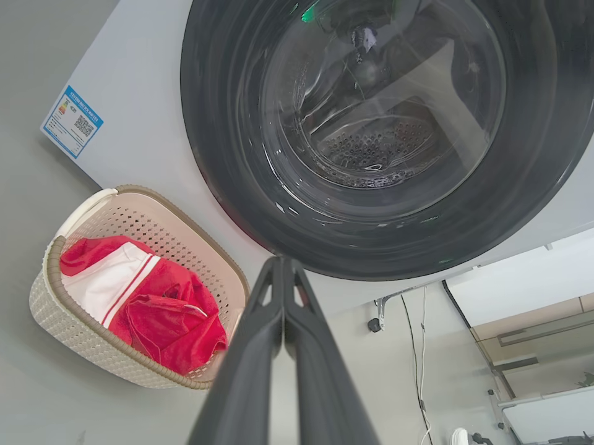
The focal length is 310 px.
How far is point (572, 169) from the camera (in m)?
0.312
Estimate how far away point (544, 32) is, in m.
0.283
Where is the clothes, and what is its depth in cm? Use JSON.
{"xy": [164, 308], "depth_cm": 40.3}
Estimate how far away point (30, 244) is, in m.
0.409
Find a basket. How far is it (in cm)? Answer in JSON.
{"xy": [76, 334], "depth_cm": 31.1}
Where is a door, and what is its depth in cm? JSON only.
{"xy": [534, 185], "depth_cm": 33.9}
